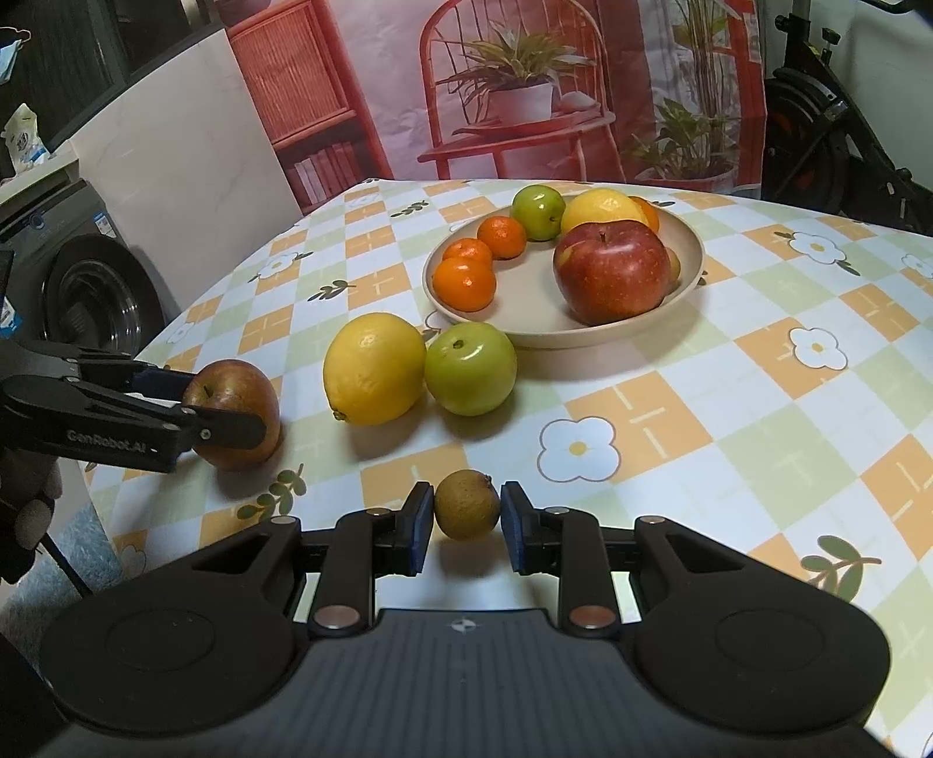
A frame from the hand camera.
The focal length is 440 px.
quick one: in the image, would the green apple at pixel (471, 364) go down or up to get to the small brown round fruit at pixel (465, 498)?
Down.
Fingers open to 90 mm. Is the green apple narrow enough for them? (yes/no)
Yes.
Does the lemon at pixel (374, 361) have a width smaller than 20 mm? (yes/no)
No.
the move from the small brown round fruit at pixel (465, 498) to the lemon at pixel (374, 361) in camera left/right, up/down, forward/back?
Left: 44 mm; up: 47 mm; forward: 79 mm.
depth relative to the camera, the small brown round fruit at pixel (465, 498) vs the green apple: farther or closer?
Closer.
